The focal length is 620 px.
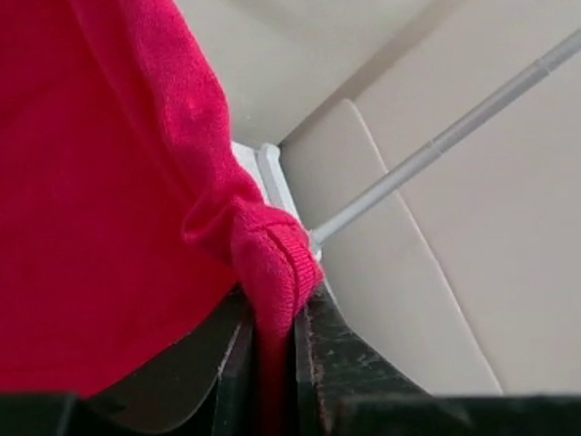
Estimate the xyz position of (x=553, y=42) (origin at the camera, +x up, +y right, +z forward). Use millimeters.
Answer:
(232, 347, 811)

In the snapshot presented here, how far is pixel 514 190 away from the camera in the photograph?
2.670 ft

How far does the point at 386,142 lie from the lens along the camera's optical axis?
945 mm

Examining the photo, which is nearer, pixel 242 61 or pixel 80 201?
pixel 80 201

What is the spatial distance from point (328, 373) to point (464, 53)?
87.8 centimetres

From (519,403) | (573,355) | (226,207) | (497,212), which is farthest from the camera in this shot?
(497,212)

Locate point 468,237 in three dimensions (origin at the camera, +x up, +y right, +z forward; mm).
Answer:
(-27, 242, 842)

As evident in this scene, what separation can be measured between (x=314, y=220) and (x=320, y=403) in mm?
931

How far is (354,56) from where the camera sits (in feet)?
3.08

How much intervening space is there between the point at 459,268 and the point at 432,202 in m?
0.10

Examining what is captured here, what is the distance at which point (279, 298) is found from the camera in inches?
4.25

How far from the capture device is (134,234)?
6.31 inches

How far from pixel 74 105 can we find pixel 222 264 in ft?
0.21

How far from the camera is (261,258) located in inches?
4.38

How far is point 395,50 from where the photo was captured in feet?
3.13

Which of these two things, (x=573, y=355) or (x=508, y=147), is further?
(x=508, y=147)

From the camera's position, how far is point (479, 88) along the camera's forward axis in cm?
86.5

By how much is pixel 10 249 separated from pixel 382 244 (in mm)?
779

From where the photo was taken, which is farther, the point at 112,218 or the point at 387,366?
the point at 112,218

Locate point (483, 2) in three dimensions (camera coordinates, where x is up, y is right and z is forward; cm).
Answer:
(30.8, 27.5, 88.1)

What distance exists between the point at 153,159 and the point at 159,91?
0.02m

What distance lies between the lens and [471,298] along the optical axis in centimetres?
82.8

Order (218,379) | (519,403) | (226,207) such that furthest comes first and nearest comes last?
(226,207) → (218,379) → (519,403)
